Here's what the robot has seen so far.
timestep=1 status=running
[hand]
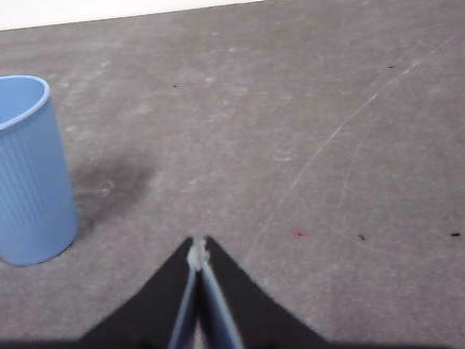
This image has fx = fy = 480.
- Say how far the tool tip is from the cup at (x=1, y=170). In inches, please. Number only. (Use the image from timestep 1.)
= 7
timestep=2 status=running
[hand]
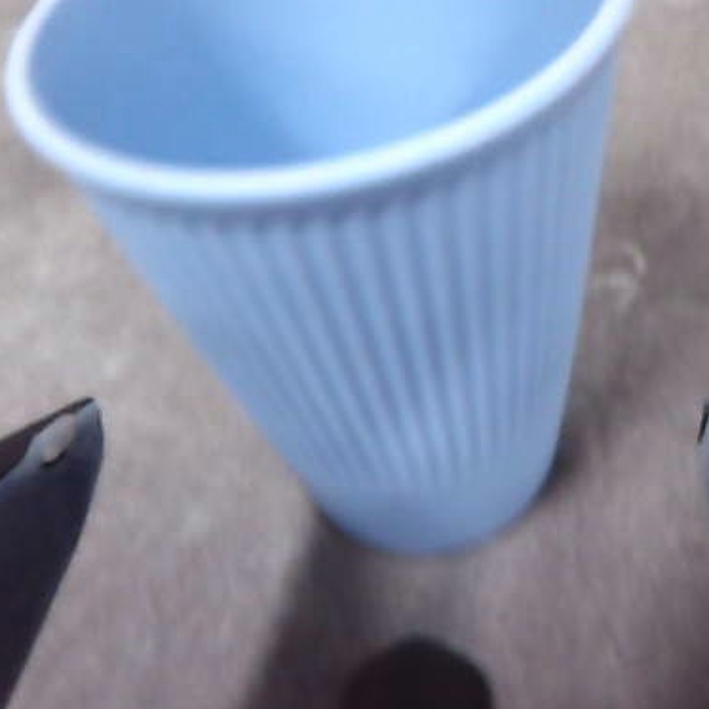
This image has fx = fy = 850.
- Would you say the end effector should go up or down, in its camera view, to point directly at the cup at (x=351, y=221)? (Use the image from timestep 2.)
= up
